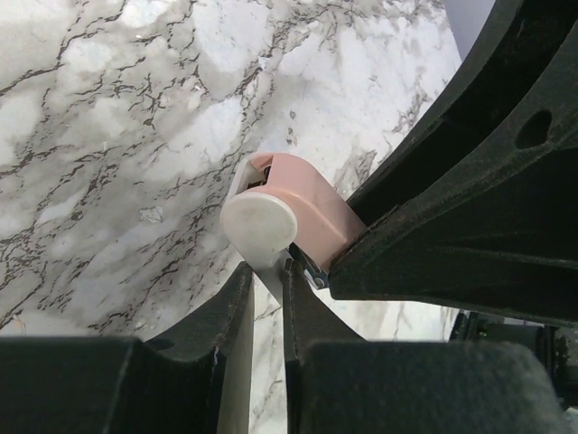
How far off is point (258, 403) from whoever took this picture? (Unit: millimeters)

207 mm

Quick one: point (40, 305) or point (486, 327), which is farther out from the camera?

point (486, 327)

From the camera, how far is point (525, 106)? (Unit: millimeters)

90 mm

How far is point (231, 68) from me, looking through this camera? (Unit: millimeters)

222 mm

